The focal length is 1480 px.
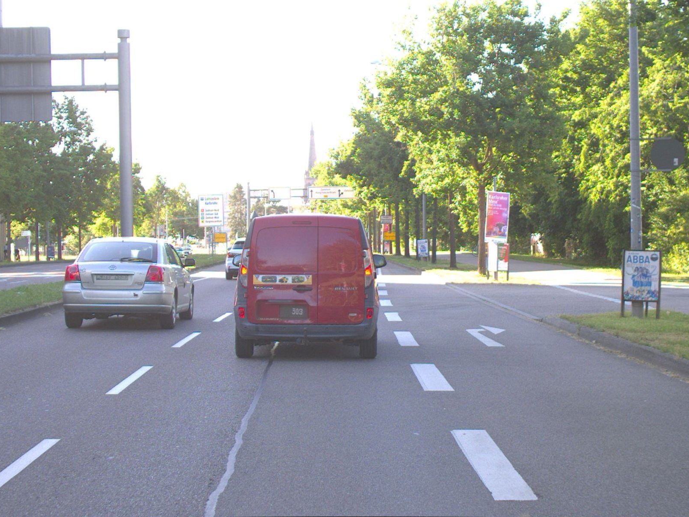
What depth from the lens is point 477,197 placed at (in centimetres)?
5096

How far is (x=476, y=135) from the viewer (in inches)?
1836

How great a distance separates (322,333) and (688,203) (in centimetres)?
4131

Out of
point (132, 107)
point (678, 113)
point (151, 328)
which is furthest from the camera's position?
point (678, 113)

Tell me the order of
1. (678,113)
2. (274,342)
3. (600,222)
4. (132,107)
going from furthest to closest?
(600,222)
(678,113)
(132,107)
(274,342)

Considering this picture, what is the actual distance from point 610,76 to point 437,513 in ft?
190

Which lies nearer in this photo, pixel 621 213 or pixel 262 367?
pixel 262 367

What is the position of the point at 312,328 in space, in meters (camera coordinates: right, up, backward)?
(-0.37, -0.80, -17.07)

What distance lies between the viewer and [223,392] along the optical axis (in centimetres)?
1444

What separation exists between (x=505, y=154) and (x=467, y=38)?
164 inches

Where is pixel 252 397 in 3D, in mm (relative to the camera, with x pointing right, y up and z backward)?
(-878, -1313, -14076)

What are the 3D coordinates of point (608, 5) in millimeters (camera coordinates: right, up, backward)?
(11874, 11263, -66237)

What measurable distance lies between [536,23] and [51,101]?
16068 mm

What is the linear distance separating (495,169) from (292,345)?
33.3 meters

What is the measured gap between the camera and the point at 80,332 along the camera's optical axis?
2272 centimetres

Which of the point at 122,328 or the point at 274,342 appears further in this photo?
the point at 122,328

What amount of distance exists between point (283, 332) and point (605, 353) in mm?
5052

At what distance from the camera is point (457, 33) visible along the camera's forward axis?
49136mm

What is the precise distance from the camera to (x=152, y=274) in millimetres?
22221

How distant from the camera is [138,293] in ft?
72.5

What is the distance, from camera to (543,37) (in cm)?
4854

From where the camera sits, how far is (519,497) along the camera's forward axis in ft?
28.8

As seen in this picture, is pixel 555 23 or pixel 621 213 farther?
pixel 621 213
